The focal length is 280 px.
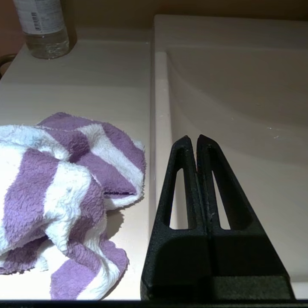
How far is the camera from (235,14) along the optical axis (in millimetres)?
471

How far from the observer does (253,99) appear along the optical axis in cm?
43.0

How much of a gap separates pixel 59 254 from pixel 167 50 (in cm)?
30.1

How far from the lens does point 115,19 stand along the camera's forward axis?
1.595 ft

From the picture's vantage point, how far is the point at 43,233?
19.4 cm

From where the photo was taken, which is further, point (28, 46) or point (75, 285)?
point (28, 46)

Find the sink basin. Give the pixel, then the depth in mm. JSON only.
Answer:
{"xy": [280, 205], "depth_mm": 324}

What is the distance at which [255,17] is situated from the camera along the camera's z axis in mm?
471

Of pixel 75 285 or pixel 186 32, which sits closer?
pixel 75 285

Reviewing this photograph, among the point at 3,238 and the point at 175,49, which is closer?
the point at 3,238

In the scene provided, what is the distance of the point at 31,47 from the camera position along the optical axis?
45.0cm

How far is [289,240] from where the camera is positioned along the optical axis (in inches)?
11.41

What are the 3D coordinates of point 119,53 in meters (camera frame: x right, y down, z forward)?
(-0.057, -0.170, 0.478)

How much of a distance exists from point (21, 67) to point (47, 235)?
32.6 cm

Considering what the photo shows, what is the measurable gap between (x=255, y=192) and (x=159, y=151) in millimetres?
163

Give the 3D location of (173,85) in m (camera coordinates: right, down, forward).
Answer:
(0.027, -0.093, 0.378)

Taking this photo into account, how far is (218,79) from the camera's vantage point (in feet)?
1.38

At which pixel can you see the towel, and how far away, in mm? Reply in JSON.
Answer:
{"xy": [15, 192], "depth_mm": 187}

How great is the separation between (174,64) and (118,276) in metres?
0.30
